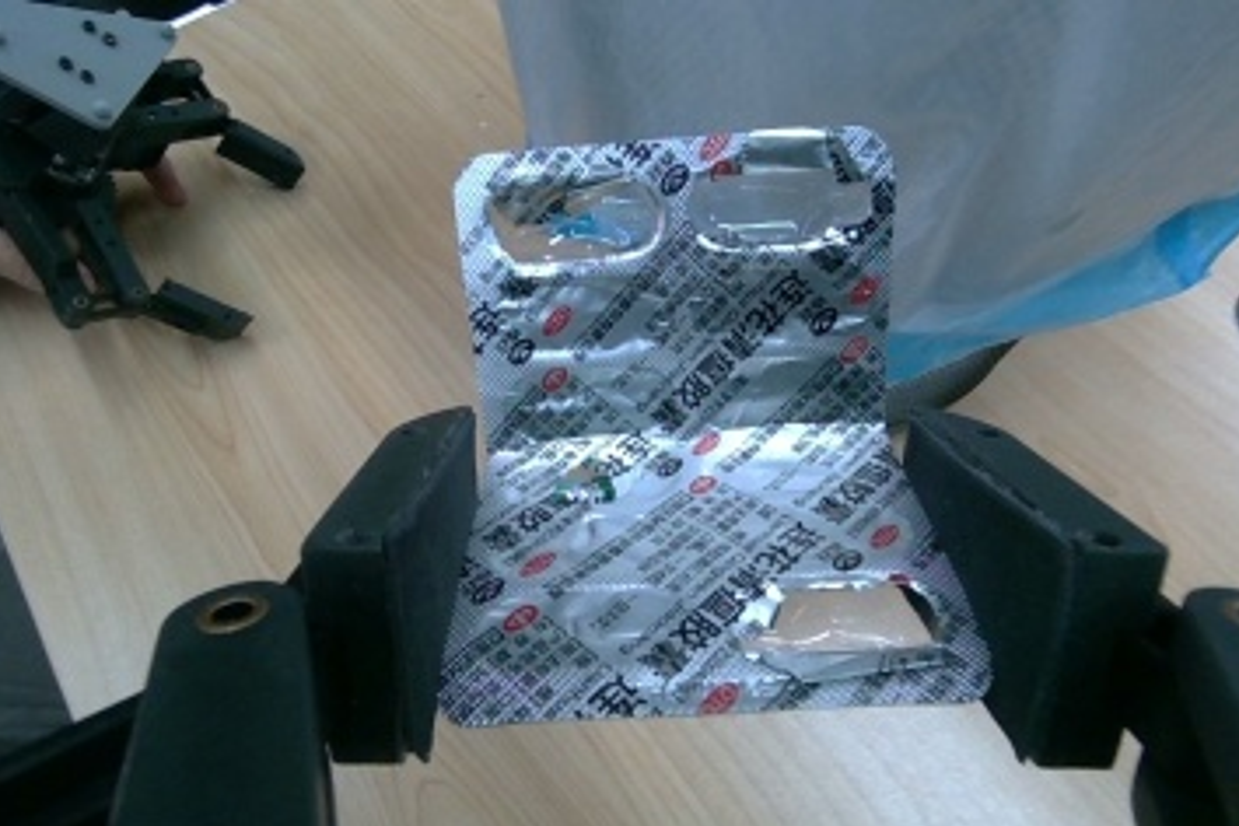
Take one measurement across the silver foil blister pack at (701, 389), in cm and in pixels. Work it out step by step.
Physical size: about 7.0 cm
Edge pixels: (690, 138), (716, 712)
Apparent size = sqrt((716 - 690)^2 + (712 - 138)^2) = 575 px
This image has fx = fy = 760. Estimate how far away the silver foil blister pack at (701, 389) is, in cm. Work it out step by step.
Depth = focal length * physical size / apparent size = 760 * 7.0 / 575 = 9.3 cm
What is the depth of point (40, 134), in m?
0.304
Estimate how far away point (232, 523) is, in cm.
32.7
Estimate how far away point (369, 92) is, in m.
0.444
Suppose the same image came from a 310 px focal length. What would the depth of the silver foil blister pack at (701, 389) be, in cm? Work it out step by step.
Depth = focal length * physical size / apparent size = 310 * 7.0 / 575 = 3.8 cm
